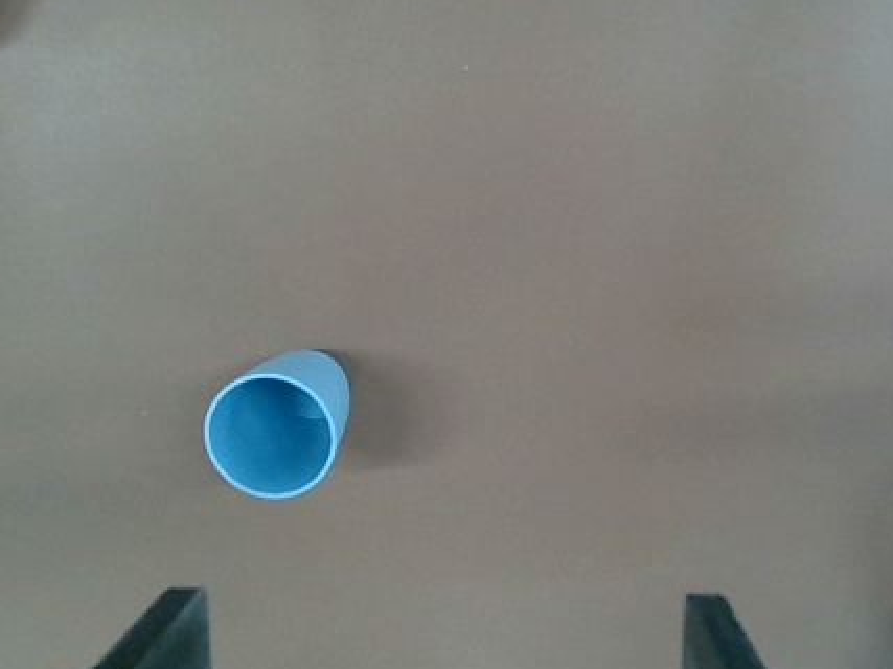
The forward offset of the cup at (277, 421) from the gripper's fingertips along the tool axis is 0.386 m.
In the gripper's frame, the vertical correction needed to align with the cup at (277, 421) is 0.055 m down.
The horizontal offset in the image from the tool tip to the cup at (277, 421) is 0.142 m left.
